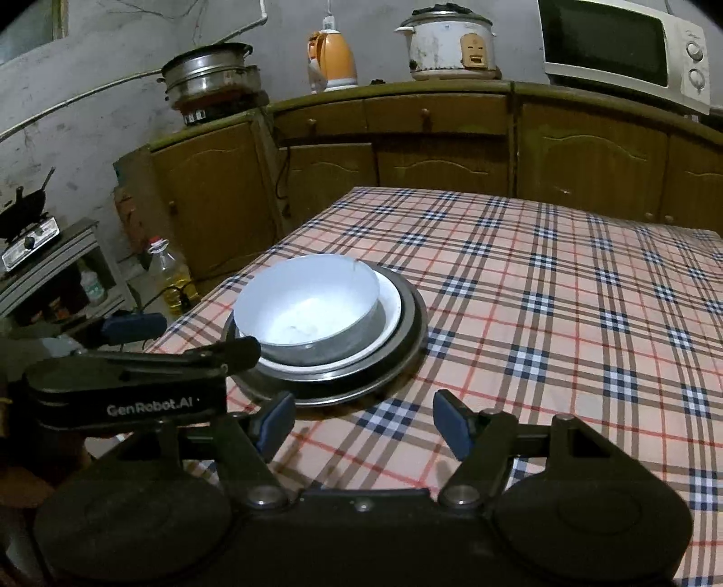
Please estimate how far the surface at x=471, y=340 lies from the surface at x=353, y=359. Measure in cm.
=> approximately 13.8 centimetres
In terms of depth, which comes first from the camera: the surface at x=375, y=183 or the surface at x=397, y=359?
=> the surface at x=397, y=359
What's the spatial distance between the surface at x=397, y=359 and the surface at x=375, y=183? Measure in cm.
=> approximately 76.3 centimetres
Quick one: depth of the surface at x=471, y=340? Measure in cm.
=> approximately 33.0 centimetres
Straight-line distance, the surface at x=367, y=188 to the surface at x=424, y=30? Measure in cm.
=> approximately 53.4 centimetres
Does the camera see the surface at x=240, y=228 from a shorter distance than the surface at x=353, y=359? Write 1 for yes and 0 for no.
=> 0
